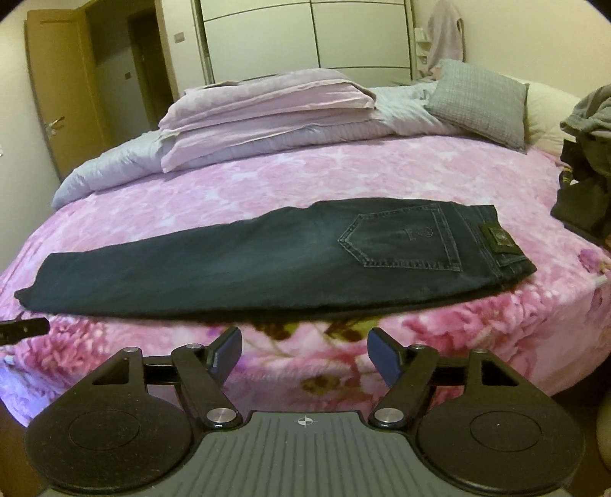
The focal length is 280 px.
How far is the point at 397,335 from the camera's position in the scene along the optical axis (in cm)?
29.5

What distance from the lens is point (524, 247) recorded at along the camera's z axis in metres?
0.372

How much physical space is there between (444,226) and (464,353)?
19.4 cm

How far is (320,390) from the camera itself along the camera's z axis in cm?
29.4

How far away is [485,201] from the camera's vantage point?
51.0 cm

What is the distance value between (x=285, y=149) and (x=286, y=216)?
505mm

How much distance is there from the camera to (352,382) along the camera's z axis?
29.0 cm

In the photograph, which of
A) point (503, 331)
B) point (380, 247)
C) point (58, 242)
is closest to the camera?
point (503, 331)

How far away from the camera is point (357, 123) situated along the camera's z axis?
0.834 metres

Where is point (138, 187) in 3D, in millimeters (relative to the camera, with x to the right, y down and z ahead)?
(-587, -291, 873)

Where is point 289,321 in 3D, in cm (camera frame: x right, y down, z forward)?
(-1.6, 5.9, 32.5)

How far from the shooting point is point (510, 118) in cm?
71.4

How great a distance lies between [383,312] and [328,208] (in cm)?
23.2

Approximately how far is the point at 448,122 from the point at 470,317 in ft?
2.827

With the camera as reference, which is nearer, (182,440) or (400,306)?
(182,440)

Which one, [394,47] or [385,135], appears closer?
[385,135]

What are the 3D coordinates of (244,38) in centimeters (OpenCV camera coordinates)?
(-44.6, -176.4, 163.4)

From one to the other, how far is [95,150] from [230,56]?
4.431 ft

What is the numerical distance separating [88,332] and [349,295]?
1.293ft

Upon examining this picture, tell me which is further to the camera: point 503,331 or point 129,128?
point 129,128

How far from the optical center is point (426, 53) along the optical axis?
56.98 inches

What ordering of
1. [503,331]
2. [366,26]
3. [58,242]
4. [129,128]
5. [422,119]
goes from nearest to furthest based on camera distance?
[503,331] → [58,242] → [422,119] → [366,26] → [129,128]

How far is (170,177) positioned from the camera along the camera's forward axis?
879 millimetres
